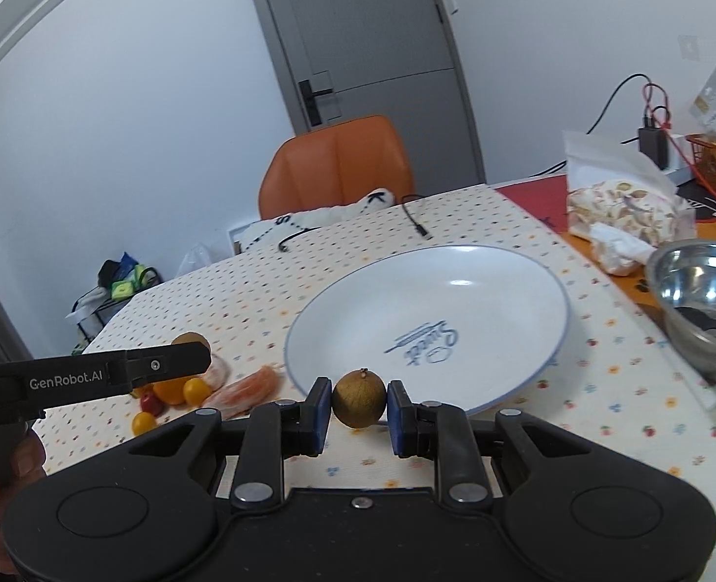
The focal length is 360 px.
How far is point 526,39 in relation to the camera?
92.1cm

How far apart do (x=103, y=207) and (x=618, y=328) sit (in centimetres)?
228.0

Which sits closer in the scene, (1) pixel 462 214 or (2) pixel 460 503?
(2) pixel 460 503

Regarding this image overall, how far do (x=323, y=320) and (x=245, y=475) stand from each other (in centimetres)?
24.7

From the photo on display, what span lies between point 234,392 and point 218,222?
68.75 inches

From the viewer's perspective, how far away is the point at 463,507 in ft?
0.170

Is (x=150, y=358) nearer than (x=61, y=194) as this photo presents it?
Yes

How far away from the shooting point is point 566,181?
538mm

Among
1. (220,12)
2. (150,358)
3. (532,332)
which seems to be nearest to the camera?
(150,358)

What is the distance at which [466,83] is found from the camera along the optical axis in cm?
157.2

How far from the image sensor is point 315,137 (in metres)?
1.031

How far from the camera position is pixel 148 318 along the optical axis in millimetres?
511

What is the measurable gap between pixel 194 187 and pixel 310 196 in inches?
40.04

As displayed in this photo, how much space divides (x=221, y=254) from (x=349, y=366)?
1716mm

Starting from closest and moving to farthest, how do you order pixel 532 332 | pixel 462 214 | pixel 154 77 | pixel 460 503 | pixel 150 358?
pixel 460 503, pixel 150 358, pixel 532 332, pixel 462 214, pixel 154 77

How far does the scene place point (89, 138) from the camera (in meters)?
1.510

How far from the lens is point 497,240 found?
1.331 ft

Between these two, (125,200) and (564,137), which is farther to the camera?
(125,200)

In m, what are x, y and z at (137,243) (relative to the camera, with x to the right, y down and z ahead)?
(-1.264, -0.279, 1.815)

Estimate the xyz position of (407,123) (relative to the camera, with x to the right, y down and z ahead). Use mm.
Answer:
(243, -831, 1670)

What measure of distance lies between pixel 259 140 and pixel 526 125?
4.033ft

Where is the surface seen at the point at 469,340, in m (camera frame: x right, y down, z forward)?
(0.083, 0.037, 0.263)

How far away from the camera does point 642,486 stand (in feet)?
0.148
